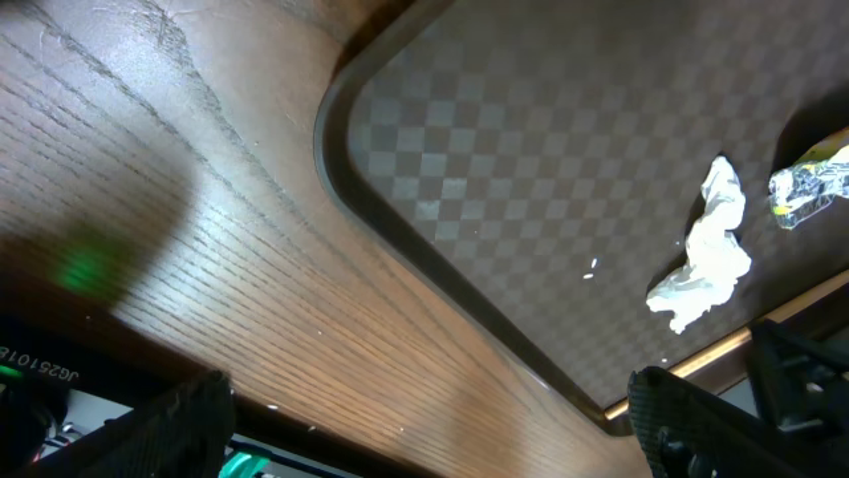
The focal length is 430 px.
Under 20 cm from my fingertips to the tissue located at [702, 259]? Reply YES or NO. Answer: NO
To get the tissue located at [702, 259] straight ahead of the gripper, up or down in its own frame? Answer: down
